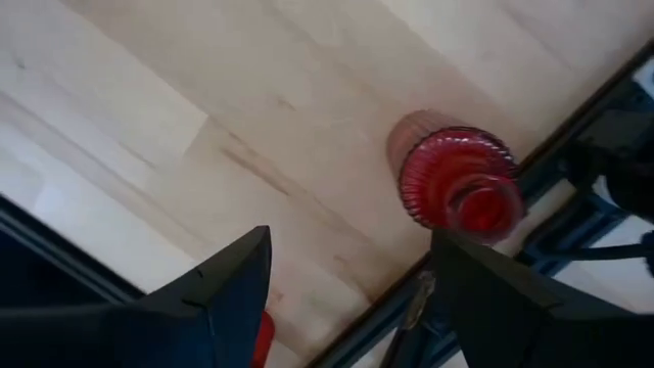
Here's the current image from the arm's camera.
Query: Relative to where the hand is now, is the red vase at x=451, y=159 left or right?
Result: It's right for the red vase at x=451, y=159.
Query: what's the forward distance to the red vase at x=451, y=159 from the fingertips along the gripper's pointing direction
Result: 2.0 inches from the fingertips.
